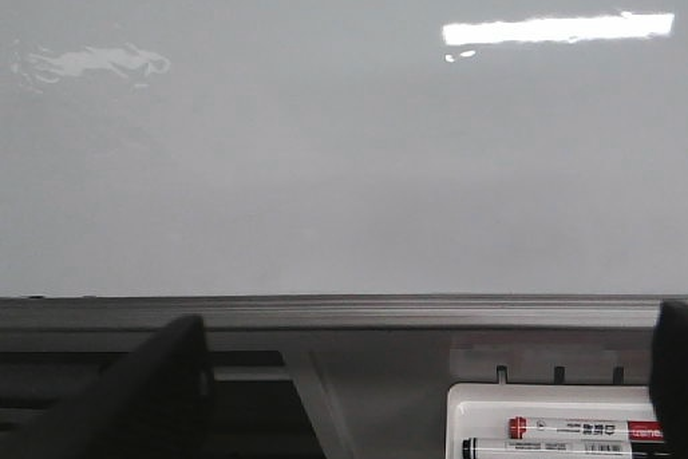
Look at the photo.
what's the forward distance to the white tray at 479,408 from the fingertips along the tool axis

0.275 meters.

